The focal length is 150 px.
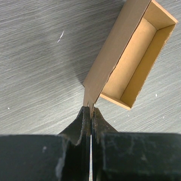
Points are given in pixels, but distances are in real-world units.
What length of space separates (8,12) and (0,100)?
148mm

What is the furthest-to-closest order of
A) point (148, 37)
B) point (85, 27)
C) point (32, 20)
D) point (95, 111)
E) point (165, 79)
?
point (165, 79) > point (148, 37) > point (85, 27) > point (32, 20) > point (95, 111)

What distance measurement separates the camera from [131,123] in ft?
1.09

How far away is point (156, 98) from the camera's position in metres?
0.34

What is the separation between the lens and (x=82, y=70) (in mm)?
286

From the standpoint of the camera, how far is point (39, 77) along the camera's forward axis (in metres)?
0.27

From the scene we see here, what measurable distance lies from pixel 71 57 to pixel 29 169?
26.0cm

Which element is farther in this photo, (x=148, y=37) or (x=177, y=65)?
(x=177, y=65)

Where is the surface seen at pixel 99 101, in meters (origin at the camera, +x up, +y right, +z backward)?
(-0.024, 0.018, -0.307)

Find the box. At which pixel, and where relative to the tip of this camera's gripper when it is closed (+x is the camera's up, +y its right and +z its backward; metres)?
[135, 64], offset (0.073, 0.091, -0.152)

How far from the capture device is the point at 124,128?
330 mm

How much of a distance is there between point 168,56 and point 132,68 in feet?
0.31

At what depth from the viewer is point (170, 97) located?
0.34 meters

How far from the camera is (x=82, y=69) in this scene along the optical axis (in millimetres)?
286

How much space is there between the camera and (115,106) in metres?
0.32

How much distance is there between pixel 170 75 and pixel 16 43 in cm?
32.1

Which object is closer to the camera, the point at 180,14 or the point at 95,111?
the point at 95,111

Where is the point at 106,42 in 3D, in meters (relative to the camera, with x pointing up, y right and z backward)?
(0.088, 0.029, -0.271)
